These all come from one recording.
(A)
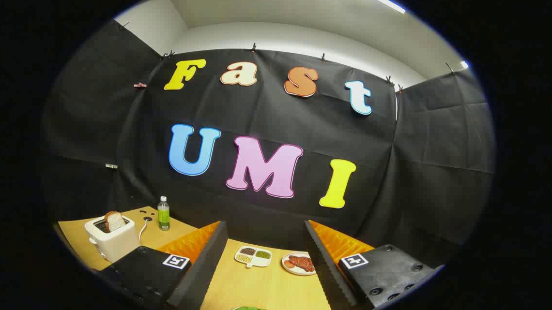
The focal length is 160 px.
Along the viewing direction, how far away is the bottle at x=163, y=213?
around 0.571 m
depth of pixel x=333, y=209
around 0.754 m
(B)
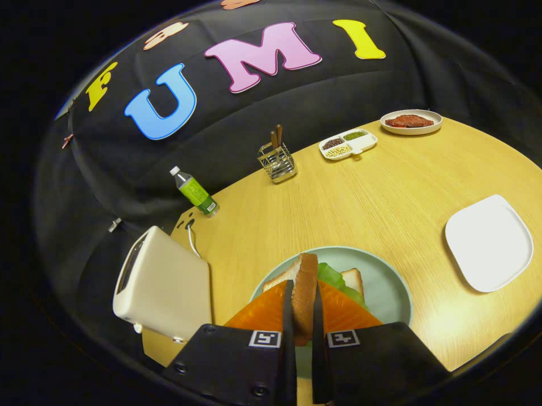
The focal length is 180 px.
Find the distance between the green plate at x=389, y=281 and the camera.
around 0.161 m
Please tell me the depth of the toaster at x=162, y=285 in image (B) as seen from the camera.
around 0.207 m
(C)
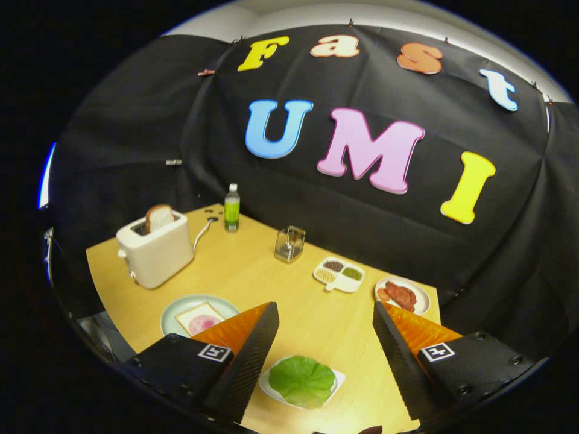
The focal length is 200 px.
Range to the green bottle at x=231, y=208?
around 0.766 m
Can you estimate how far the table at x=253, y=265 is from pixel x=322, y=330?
around 0.332 m
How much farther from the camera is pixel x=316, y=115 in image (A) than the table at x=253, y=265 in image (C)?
0.167 m
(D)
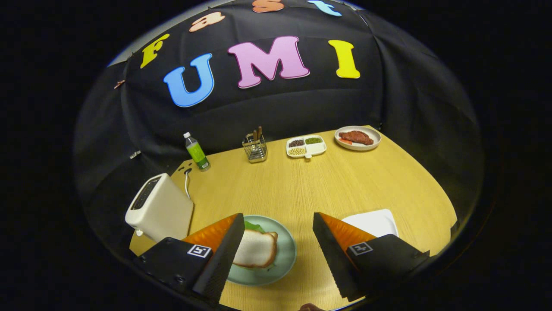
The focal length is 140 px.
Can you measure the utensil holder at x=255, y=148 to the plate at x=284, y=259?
around 0.454 m
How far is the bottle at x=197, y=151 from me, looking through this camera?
around 0.568 m
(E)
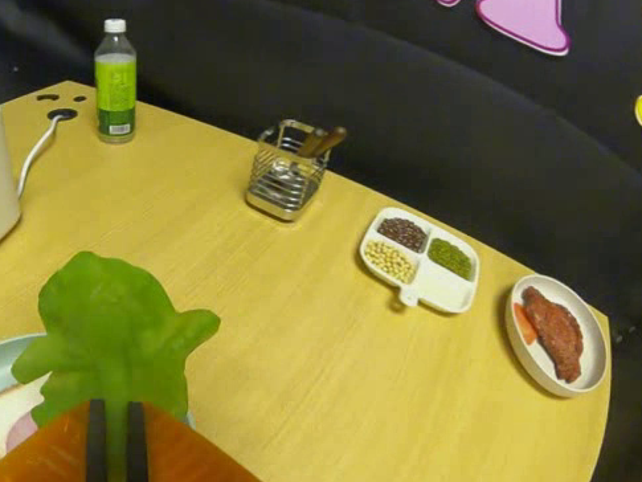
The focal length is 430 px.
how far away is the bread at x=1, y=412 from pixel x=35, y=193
around 0.365 m
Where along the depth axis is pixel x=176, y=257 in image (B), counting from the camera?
around 0.277 m
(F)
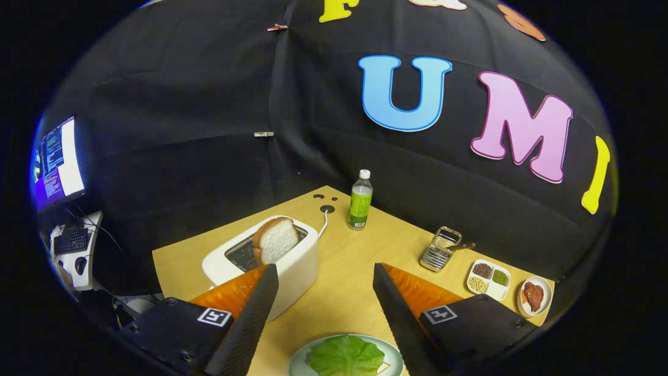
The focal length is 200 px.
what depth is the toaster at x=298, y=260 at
around 0.301 m
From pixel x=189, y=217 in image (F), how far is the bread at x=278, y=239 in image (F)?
around 0.739 m
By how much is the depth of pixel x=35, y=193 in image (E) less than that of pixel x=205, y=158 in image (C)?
0.623 m
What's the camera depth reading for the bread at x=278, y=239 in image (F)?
around 0.290 m
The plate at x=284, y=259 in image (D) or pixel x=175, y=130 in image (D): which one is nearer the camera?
the plate at x=284, y=259 in image (D)
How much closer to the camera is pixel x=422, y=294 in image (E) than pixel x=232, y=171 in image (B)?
0.264 m
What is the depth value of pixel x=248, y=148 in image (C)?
around 0.888 m
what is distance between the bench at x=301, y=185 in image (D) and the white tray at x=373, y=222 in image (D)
around 0.230 m
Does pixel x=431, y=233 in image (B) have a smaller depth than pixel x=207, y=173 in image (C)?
yes
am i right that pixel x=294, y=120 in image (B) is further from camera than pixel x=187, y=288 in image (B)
yes
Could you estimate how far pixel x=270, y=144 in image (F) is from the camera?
around 0.996 m
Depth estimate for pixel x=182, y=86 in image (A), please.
around 0.844 m
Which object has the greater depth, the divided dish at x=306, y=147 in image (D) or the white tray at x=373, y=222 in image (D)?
the divided dish
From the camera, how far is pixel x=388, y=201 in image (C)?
around 0.641 m
